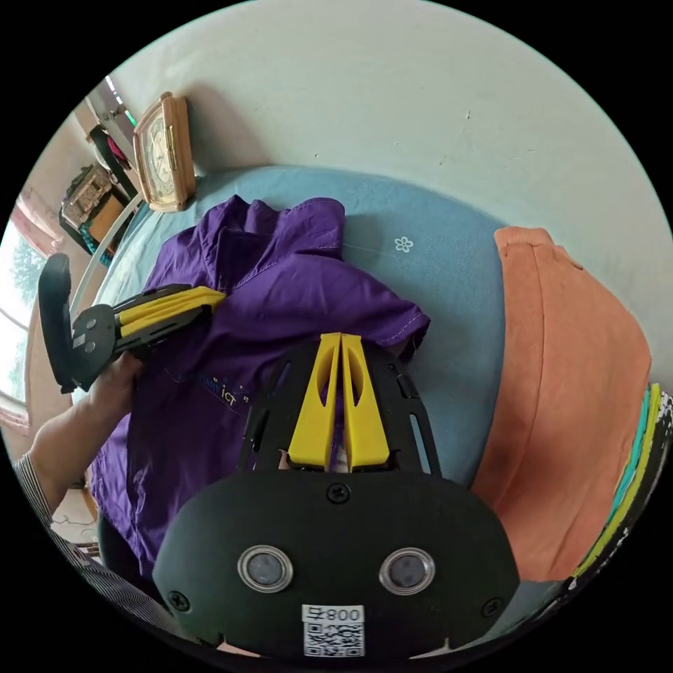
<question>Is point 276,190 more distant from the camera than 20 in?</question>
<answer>Nope.</answer>
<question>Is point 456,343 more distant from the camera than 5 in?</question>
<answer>Yep.</answer>
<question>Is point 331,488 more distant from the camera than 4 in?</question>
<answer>Nope.</answer>
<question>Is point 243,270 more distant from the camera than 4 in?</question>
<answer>Yep.</answer>
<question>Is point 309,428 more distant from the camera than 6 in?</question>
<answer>Nope.</answer>
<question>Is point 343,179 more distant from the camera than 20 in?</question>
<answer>Nope.</answer>
